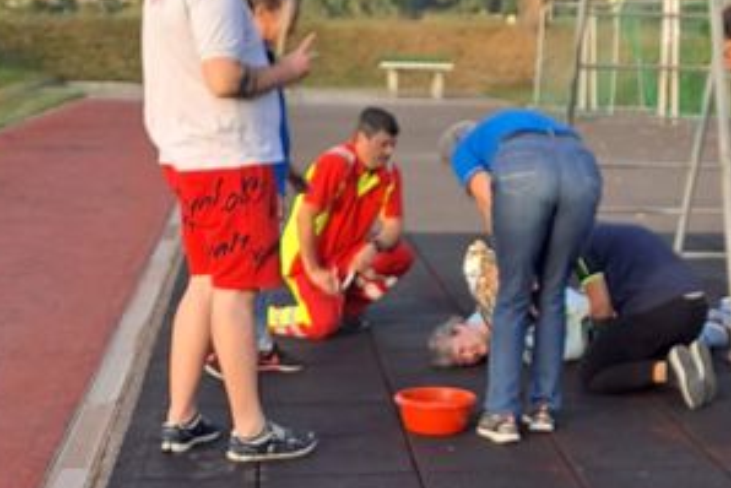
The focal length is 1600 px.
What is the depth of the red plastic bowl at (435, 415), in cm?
603.5
